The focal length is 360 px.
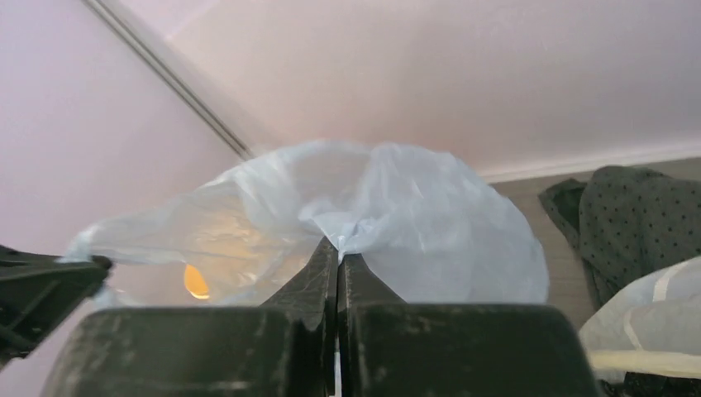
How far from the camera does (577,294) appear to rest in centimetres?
55.9

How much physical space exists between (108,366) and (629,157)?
32.96 inches

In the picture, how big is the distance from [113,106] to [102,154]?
0.117m

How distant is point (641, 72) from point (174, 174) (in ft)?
3.195

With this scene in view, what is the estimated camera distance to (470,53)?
621mm

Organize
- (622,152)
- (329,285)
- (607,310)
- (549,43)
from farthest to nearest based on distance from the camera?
1. (622,152)
2. (549,43)
3. (607,310)
4. (329,285)

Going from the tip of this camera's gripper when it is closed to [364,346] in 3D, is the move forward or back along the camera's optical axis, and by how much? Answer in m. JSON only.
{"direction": "back", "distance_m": 0.117}

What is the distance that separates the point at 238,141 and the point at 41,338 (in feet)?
2.683

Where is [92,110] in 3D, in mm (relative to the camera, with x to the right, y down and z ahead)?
(-557, -203, 776)

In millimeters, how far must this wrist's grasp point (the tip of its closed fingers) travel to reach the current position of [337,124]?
742

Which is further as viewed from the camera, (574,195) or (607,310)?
(574,195)

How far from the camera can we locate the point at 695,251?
44.7 centimetres

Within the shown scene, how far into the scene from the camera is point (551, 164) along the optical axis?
732 mm

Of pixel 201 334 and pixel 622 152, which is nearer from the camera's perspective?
pixel 201 334

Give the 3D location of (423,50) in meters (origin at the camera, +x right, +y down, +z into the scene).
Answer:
(0.141, -0.276, 0.646)

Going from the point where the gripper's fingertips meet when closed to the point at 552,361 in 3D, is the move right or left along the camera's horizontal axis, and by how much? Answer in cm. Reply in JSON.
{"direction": "right", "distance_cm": 2.1}

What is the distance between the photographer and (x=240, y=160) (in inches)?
41.92

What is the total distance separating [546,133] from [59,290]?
2.518 ft

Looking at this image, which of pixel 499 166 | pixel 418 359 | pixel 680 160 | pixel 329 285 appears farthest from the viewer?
pixel 499 166

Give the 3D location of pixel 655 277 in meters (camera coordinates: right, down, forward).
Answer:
(0.341, 0.082, 0.389)

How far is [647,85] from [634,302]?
380mm

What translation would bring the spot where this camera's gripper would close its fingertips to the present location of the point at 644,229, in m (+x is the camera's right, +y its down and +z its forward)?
(0.428, 0.020, 0.355)

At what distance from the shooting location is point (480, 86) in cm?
66.2

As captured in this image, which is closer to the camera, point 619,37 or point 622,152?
point 619,37

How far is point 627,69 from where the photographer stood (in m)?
0.556

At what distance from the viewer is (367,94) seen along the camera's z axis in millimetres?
765

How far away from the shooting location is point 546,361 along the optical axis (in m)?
0.031
